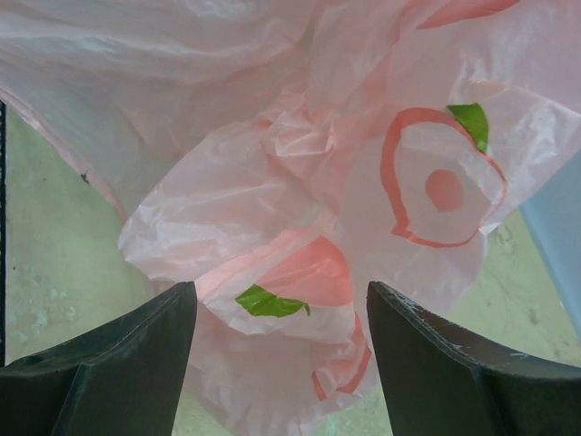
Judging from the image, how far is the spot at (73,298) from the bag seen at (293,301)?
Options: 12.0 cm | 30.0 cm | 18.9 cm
30.0 cm

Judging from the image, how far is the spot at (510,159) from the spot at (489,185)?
1.1 cm

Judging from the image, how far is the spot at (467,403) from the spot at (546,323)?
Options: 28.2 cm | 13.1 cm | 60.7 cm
60.7 cm

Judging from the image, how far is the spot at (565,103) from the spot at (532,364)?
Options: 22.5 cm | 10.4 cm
10.4 cm

